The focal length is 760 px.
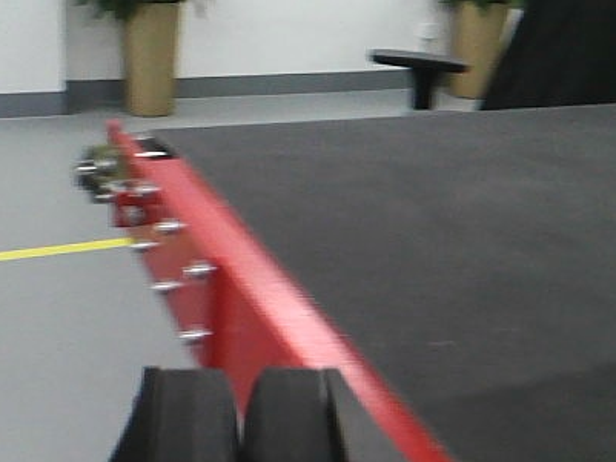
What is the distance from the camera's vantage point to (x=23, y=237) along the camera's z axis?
250.5 cm

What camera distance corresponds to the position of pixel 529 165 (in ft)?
2.88

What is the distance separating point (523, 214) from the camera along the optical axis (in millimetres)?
739

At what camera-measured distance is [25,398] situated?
5.467 ft

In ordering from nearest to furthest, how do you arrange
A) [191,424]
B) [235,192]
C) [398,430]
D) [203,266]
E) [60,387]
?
[191,424], [398,430], [203,266], [235,192], [60,387]

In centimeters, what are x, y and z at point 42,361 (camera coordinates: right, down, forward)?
(-64.2, 31.7, 180.8)

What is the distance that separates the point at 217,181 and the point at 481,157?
32.7 cm

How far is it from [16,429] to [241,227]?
116.2 cm

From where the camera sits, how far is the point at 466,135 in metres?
0.97

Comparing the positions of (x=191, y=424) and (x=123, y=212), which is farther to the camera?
(x=123, y=212)

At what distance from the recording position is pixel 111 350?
6.156 feet

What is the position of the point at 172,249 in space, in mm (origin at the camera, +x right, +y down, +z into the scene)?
(-115, 16, 644)

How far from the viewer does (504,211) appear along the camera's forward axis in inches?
29.28

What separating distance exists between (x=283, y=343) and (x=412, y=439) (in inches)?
3.86

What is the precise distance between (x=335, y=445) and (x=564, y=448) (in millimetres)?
351

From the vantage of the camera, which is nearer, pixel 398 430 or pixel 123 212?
pixel 398 430

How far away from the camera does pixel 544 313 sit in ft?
1.84
